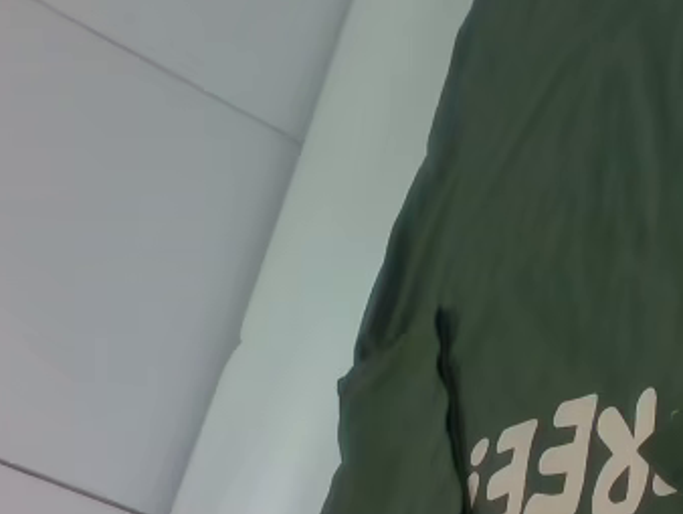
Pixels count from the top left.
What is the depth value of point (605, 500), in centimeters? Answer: 42.3
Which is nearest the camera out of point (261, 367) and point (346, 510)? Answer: point (346, 510)
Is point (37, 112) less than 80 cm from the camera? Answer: no
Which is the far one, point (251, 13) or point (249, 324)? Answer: point (251, 13)
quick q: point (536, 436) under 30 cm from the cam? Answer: no
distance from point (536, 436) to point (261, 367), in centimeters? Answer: 47.8
